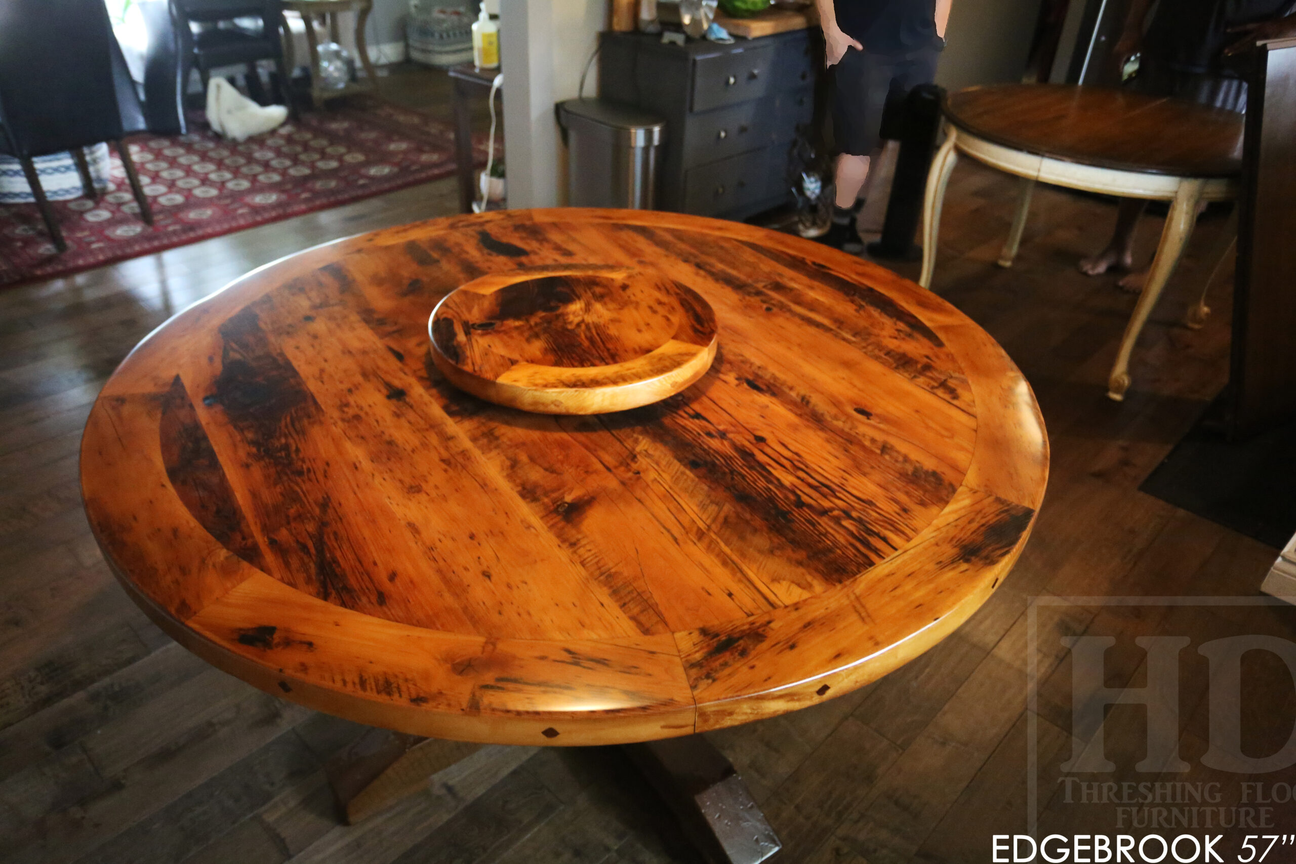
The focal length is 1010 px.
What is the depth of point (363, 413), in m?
1.85
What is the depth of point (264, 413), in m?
1.84
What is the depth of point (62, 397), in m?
3.23
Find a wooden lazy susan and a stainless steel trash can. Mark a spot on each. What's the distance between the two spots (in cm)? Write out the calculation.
Wooden lazy susan: at (573, 338), depth ≈ 197.3 cm
Stainless steel trash can: at (611, 153), depth ≈ 390.5 cm
Difference across the image ≈ 89.2 cm
Depth difference = 390.5 - 197.3 = 193.2 cm
Distance = √(difference across the image² + depth difference²) = √(89.2² + 193.2²) = 212.8 cm
